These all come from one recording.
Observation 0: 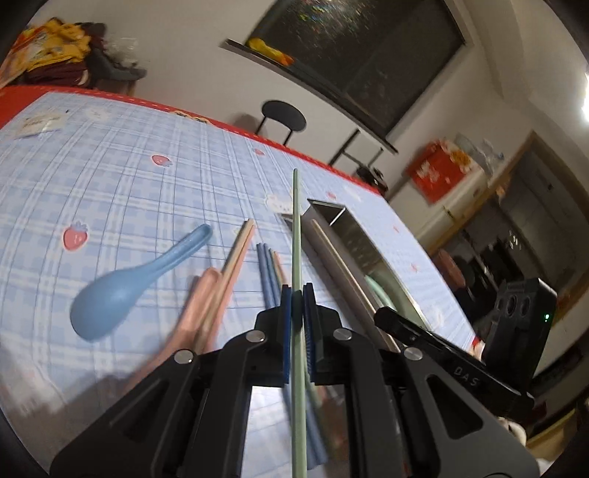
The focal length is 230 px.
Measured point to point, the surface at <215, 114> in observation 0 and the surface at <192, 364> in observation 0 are 1251 millimeters apart.
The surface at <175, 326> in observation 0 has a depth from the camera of 139 millimeters.
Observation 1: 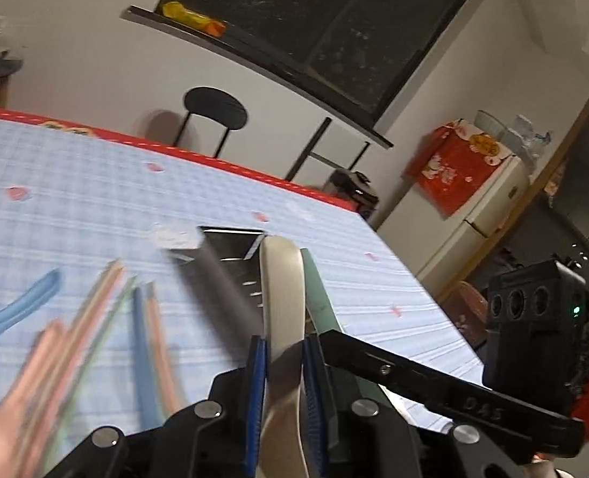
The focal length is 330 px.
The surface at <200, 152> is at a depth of 1329 millimeters.
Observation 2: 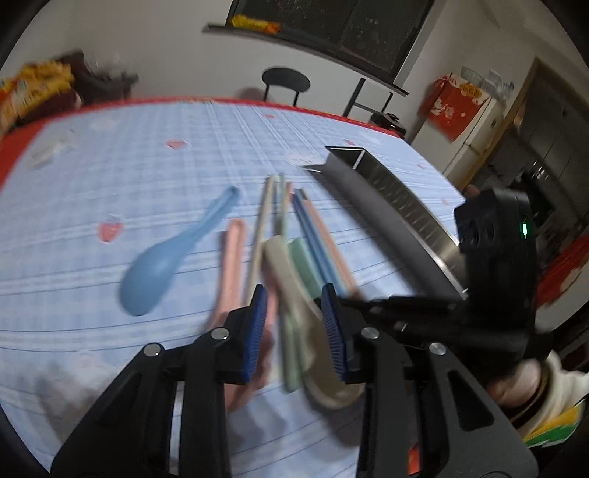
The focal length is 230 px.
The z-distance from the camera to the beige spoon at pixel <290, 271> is 176 millimeters.
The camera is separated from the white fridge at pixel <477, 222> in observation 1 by 1725 millimeters.
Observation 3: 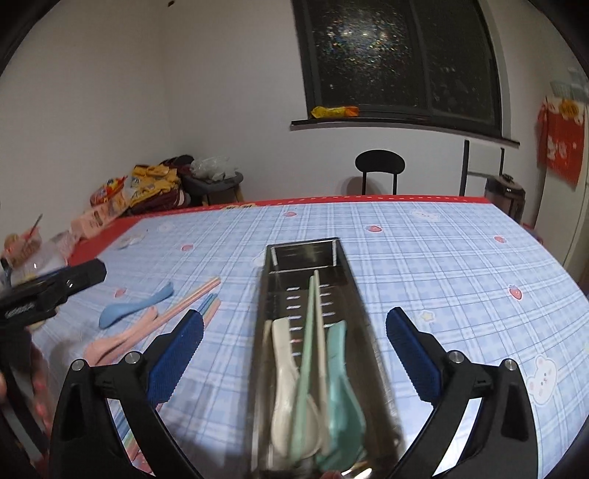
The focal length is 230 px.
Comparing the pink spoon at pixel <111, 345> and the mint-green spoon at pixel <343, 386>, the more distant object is the pink spoon.
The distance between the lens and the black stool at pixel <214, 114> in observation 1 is 1095 millimeters.
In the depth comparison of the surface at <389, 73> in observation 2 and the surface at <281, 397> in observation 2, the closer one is the surface at <281, 397> in observation 2.
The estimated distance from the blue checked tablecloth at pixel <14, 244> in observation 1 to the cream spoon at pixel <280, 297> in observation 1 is 255 millimeters.
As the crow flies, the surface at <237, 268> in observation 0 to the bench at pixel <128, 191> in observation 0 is 140 millimeters.
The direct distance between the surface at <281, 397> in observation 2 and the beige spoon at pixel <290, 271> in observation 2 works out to 95 millimeters.
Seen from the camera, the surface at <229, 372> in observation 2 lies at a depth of 60 millimeters.
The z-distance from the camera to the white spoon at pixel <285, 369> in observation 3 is 161 millimeters.
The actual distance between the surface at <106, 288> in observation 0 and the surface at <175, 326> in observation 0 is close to 56 millimeters.
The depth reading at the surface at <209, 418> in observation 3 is 142 millimeters.
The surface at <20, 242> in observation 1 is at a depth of 218 millimeters.
